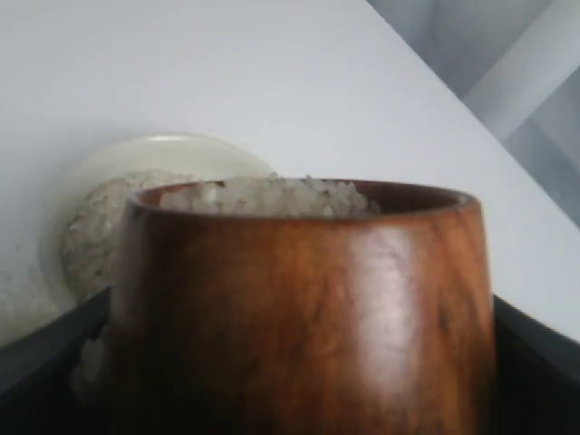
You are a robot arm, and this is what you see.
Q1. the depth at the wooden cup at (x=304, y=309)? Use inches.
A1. Somewhere near 2.6 in.

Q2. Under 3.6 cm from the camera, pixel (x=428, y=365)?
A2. No.

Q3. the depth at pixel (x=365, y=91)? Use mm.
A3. 455 mm or so.

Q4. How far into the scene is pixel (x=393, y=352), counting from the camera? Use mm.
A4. It's about 67 mm away.

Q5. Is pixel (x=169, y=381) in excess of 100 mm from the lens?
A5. No.

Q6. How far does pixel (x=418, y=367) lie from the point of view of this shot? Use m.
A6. Roughly 0.069 m from the viewpoint.

